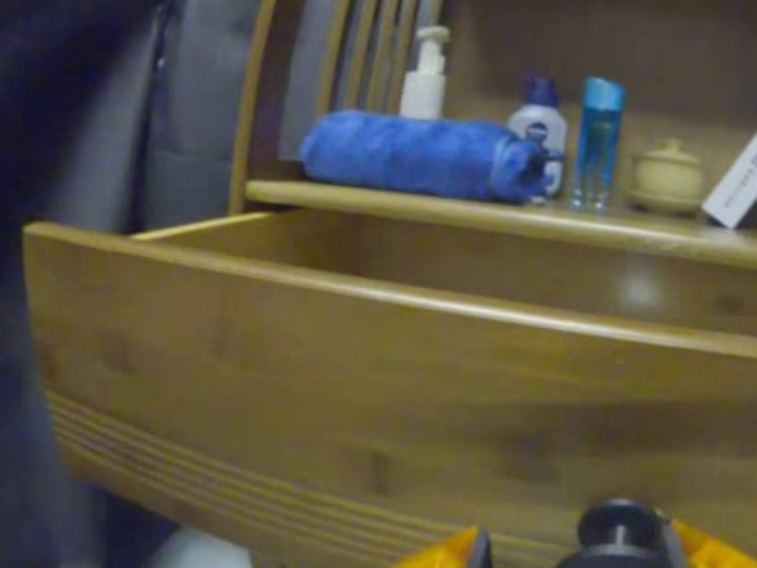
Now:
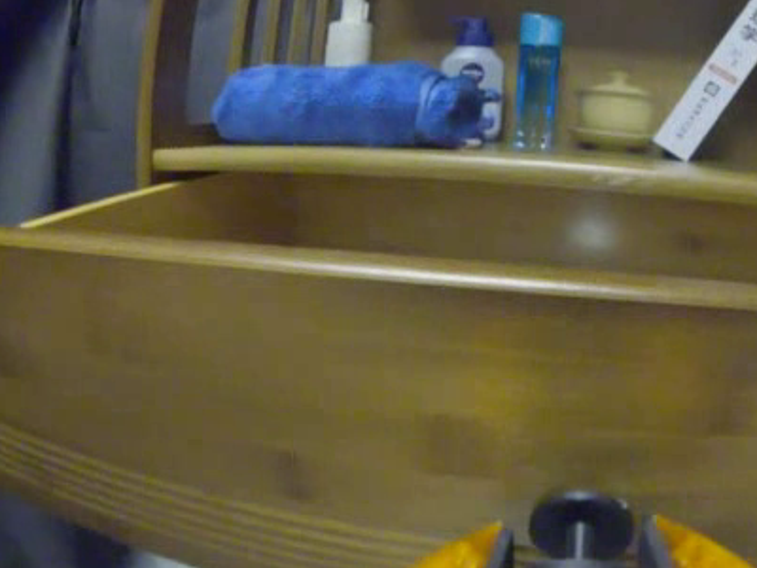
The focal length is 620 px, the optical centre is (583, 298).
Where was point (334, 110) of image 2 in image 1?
[416, 161]
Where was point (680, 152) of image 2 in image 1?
[726, 220]
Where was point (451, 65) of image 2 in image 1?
[518, 123]
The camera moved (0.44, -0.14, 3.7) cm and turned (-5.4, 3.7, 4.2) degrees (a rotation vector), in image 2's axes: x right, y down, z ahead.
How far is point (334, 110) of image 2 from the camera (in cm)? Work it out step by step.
Match in image 1: (416, 161)
Lens distortion: too large to triangulate
Depth ≈ 34.2 cm
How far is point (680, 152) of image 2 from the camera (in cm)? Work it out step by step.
Match in image 1: (726, 220)
Lens distortion: too large to triangulate
Depth ≈ 46.7 cm
